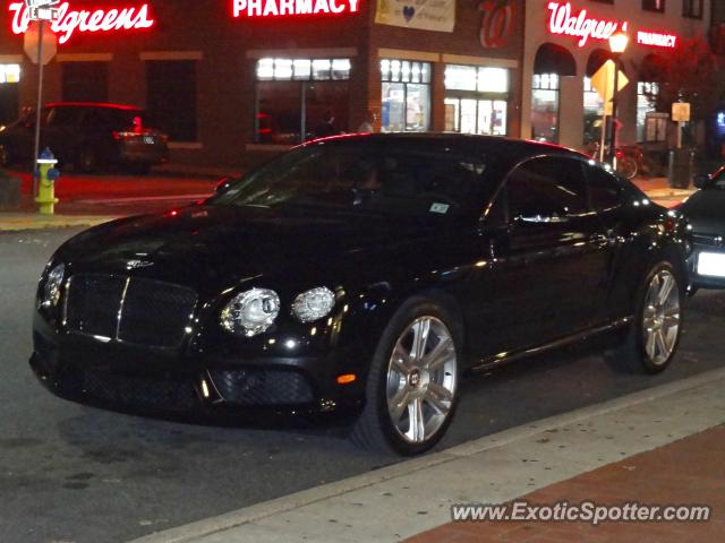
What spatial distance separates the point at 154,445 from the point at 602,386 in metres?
3.10

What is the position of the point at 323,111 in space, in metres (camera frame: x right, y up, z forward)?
(-1.00, 4.12, 33.84)

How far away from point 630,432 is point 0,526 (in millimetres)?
3131

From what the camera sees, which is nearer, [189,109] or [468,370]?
[468,370]

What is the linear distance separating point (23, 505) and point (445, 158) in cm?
312

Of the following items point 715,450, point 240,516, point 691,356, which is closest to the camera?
point 240,516

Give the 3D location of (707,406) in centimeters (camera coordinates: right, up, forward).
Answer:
(190, -75, 726)

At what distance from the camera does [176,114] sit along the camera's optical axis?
121ft

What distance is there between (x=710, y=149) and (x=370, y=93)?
64.3ft

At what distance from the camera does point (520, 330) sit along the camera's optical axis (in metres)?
7.27

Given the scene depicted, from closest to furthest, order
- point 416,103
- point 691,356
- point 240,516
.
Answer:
point 240,516 → point 691,356 → point 416,103

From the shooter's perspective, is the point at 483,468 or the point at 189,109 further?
the point at 189,109

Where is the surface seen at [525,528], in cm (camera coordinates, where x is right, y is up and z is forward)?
(63, -100, 511)

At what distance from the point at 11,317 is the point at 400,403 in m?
4.69

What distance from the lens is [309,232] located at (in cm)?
663

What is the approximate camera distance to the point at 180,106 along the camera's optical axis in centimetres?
3678

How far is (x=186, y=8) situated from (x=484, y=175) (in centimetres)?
2991

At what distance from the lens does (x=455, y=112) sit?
3644cm

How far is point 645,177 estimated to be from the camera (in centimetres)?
3744

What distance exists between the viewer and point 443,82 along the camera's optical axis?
35.5m

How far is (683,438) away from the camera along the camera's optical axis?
6.55 meters

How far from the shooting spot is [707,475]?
19.3 ft

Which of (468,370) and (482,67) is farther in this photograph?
(482,67)
